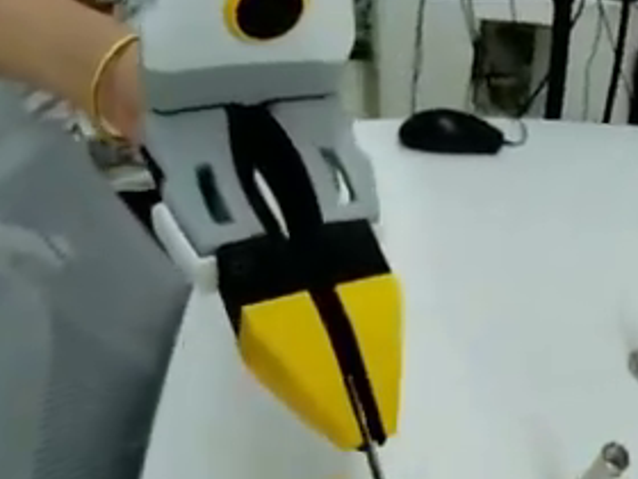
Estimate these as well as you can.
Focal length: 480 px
### Say whether the computer mouse located at (454, 131) sits closer to the lens than the surface at (361, 208) does.
Options: No | Yes
No

### how far away is the surface at (276, 12) from the camera in this shot
Options: 23.3 centimetres | 14.4 centimetres | 37.8 centimetres | 61.3 centimetres
14.4 centimetres

### Which lies at a shorter distance from the camera: the surface at (518, 461) or the surface at (367, 423)?
Options: the surface at (518, 461) | the surface at (367, 423)
the surface at (367, 423)

